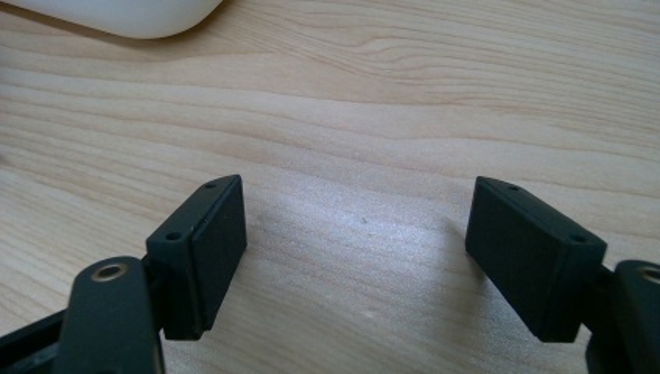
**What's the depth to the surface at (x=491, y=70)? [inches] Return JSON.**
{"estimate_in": 5.5}

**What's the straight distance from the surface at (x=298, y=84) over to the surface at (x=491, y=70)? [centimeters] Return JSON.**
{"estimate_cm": 8.1}

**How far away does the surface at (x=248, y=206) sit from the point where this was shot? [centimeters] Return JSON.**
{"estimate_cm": 11.0}

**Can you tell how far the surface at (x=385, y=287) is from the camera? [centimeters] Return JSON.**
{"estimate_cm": 9.9}

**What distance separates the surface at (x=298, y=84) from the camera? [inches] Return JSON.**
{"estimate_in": 5.3}

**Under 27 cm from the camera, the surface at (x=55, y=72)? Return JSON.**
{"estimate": true}

